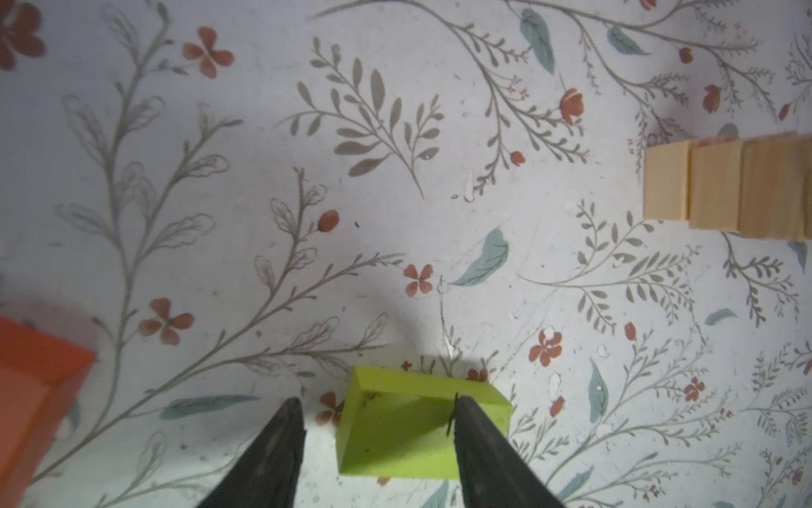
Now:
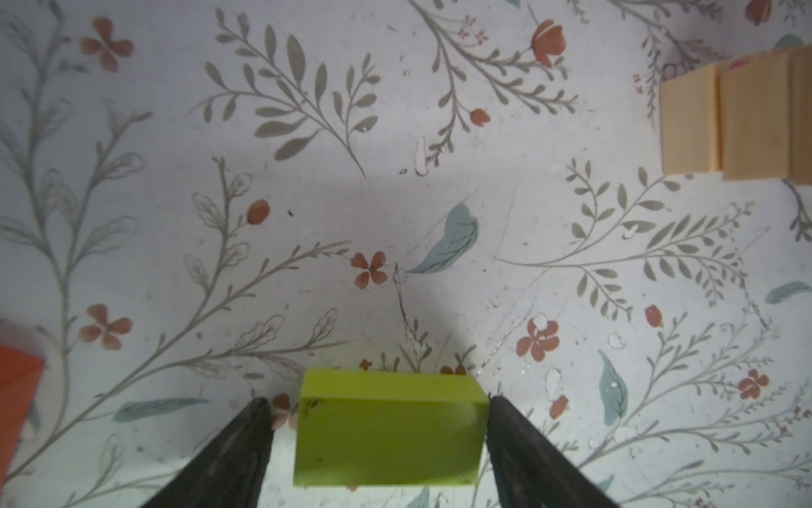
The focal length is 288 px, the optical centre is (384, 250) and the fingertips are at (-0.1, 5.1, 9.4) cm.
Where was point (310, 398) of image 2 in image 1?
[369, 391]
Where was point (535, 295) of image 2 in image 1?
[546, 309]
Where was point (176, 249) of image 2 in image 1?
[248, 249]
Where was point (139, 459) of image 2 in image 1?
[181, 458]
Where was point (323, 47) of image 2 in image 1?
[401, 83]
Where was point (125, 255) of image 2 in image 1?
[197, 251]
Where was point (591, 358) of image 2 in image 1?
[583, 365]
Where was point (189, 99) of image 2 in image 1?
[279, 113]
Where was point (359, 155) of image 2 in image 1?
[420, 179]
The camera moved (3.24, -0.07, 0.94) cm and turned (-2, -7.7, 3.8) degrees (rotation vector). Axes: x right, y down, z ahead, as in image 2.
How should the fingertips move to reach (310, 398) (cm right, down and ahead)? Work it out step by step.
Match in image 1: (369, 391)
Lens distortion: small
With the camera's turn undone = (369, 391) rotated by (2, 7.7, -3.8) degrees = (417, 379)
Shift in x = 417 - 310 = 107 px
Pixels from centre = 417 - 384 = 33 px
Depth = (focal length * move right - pixels from centre * move ahead) / shift = (288 * 3.24 - 33 * 0.94) / 107 = (933.12 - 31.02) / 107 = 902.1 / 107 = 8.4 cm
Right of the camera ~ -2.2 cm
Down from the camera ~ 4.1 cm
Offset = (right, down, depth) - fingertips = (-2.2, 4.1, 8.4) - (-0.1, 5.1, 9.4) = (-2.1, -1.0, -1.0) cm
If I closed now, would that point be between the fingertips? maybe
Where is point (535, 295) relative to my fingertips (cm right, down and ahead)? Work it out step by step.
Match in image 1: (546, 309)
Lens distortion: small
With the camera's turn undone = (546, 309) rotated by (2, 7.7, -3.8) degrees = (604, 290)
Shift in x = 604 - 535 = 69 px
Pixels from centre = 604 - 384 = 220 px
Depth = (focal length * move right - pixels from centre * move ahead) / shift = (288 * 3.24 - 220 * 0.94) / 69 = (933.12 - 206.8) / 69 = 726.32 / 69 = 10.5 cm
Right of the camera ~ 5.6 cm
Down from the camera ~ 1.5 cm
Offset = (right, down, depth) - fingertips = (5.6, 1.5, 10.5) - (-0.1, 5.1, 9.4) = (5.7, -3.6, 1.1) cm
If I closed now, would that point be between the fingertips? no
